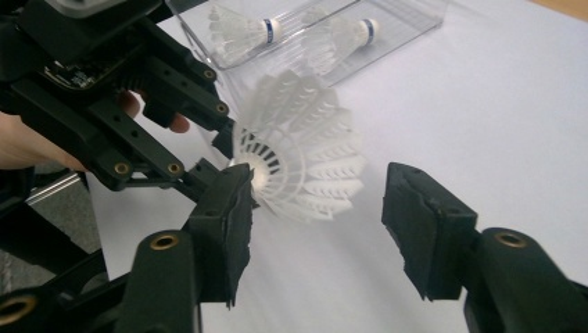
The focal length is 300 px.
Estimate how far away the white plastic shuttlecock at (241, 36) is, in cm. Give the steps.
Real size ≈ 8.2 cm
Edge pixels: (211, 36), (280, 36)
Size in pixels = 280 − 211 = 69 px
Distance from the camera = focal length × real size ÷ size in pixels = 300 × 8.2 ÷ 69 = 35.7 cm
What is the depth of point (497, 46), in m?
0.30
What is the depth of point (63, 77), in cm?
12.6
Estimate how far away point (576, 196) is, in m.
0.21
